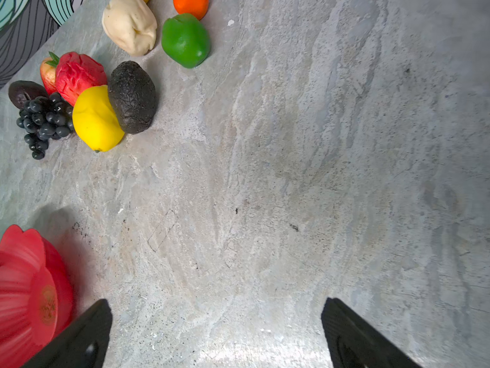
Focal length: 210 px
Relative to the avocado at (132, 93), is a leftward gripper move in the camera view a move toward or away from it?
Options: away from | toward
toward
Swinging the camera left or right would put the avocado closer to the centre of view. Which is it?
Options: right | left
left
